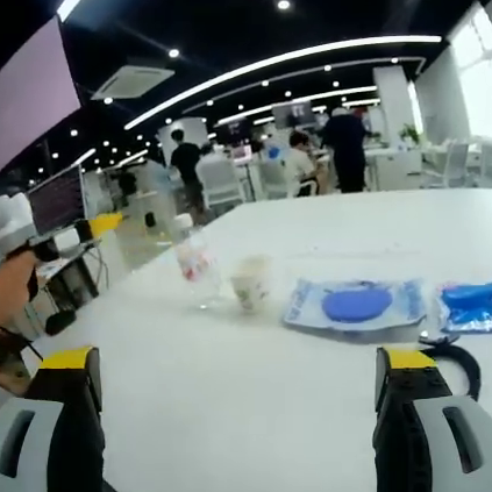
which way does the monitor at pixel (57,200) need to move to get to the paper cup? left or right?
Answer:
Right.
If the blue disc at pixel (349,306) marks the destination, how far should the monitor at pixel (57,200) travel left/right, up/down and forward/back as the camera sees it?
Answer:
748mm right / 231mm down / 321mm back.
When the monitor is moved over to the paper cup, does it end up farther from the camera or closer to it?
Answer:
Closer.
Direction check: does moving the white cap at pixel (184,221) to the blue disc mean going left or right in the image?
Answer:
Right.
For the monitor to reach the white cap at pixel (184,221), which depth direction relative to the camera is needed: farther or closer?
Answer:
Closer.
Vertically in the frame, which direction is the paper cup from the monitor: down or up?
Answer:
Down.
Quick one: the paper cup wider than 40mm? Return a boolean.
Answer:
True
